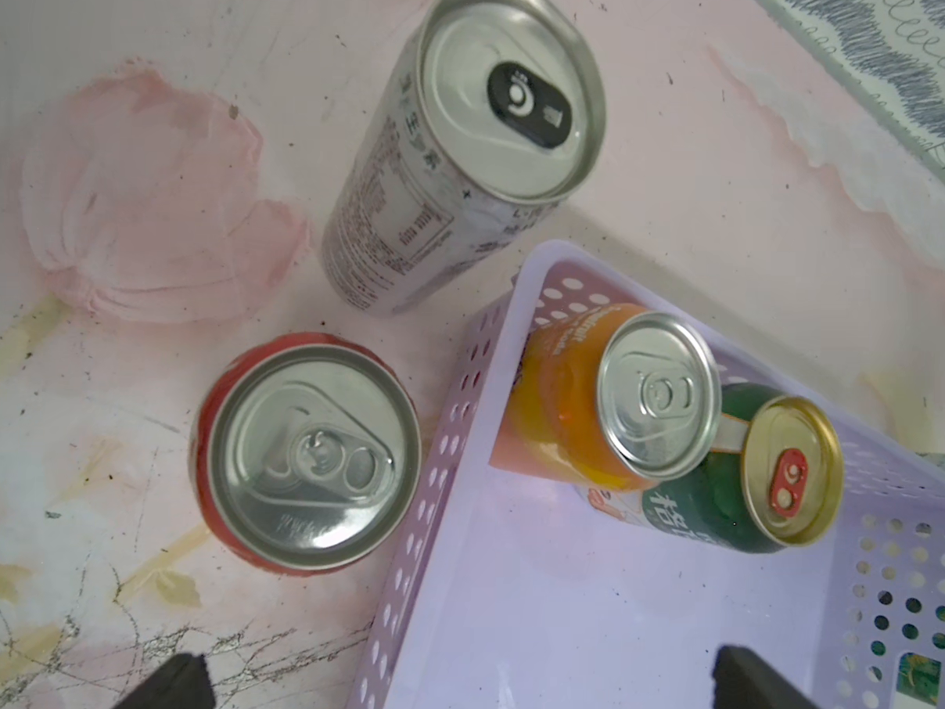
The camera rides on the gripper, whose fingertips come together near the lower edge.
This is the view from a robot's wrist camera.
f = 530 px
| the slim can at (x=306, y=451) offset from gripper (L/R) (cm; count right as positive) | -4 |
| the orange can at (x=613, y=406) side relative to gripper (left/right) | right |
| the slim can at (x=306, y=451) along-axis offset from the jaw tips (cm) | 5 |
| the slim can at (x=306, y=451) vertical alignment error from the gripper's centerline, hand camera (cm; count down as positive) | -1 |
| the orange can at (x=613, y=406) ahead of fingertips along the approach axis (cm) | 9 |
